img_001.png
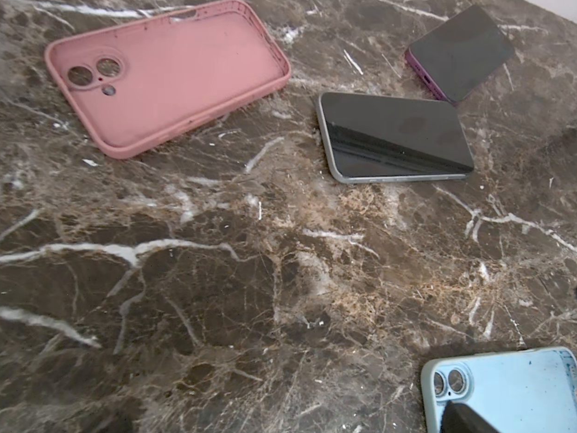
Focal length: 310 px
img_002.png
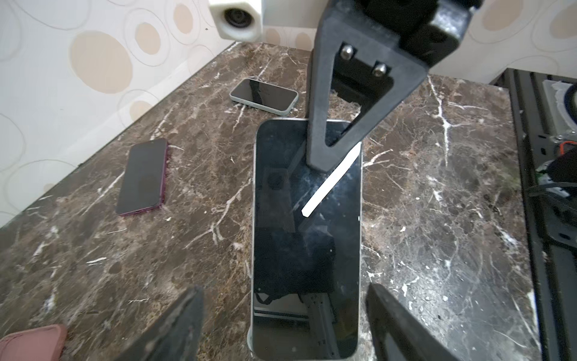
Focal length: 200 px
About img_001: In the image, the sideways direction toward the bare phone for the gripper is right.
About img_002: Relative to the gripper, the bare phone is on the left.
